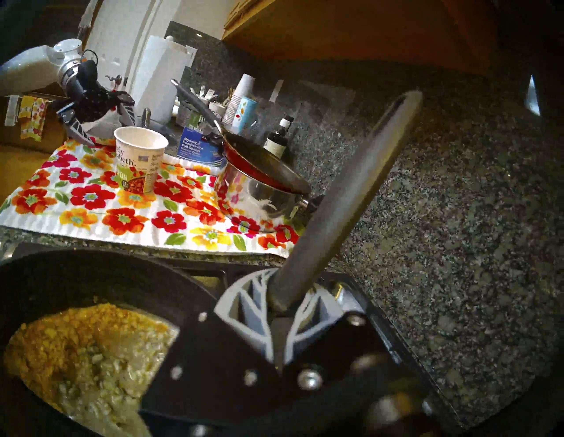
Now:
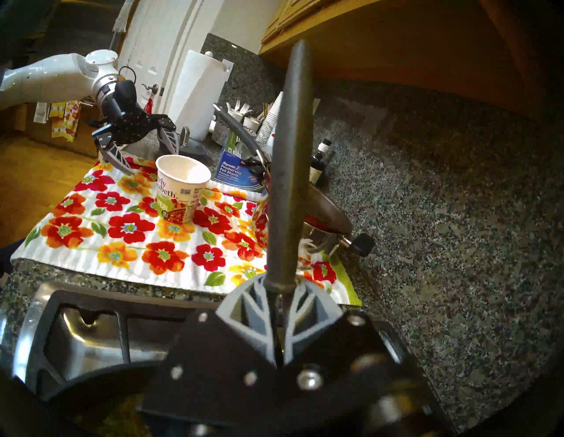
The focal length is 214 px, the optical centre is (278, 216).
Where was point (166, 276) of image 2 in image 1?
[125, 236]
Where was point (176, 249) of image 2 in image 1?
[137, 214]
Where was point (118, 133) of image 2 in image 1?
[81, 112]
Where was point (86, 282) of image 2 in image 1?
[50, 242]
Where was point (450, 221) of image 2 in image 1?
[401, 177]
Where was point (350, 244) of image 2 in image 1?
[308, 204]
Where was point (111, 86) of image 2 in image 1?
[75, 69]
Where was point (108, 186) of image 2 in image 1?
[71, 163]
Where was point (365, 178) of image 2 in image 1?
[325, 150]
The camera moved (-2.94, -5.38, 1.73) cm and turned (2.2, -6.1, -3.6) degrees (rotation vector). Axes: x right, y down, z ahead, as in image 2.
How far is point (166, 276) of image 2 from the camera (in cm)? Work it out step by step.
In image 1: (125, 236)
Lens distortion: too large to triangulate
Depth by eye: about 27.1 cm
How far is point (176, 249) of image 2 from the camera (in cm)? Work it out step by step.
In image 1: (137, 214)
Lens distortion: too large to triangulate
Depth by eye: about 31.9 cm
